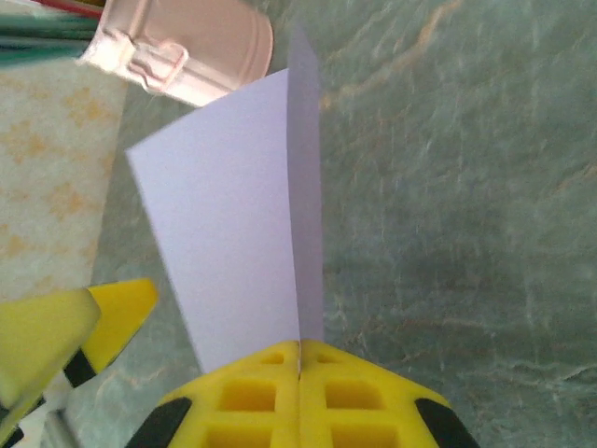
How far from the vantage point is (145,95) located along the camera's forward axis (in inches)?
17.67

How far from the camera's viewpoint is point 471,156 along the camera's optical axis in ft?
0.547

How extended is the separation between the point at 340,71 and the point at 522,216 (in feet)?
0.459

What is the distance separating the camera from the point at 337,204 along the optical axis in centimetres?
21.7

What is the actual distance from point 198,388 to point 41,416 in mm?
630

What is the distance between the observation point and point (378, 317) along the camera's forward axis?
189 mm

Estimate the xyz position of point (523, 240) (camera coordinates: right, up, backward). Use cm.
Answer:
(9.0, -0.8, -14.7)

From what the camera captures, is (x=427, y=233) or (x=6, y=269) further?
(x=6, y=269)

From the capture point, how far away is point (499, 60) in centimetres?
16.4

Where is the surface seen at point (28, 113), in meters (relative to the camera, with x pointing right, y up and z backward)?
(-0.358, 0.141, -0.472)

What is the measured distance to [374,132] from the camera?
206 millimetres

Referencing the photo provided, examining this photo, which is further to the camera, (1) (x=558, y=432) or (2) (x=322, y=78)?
(2) (x=322, y=78)

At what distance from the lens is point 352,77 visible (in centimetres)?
22.3

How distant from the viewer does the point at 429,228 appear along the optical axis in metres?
0.176

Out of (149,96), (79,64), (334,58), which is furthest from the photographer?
(79,64)

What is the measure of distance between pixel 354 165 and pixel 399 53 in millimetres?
66

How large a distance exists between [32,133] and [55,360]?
0.473 meters
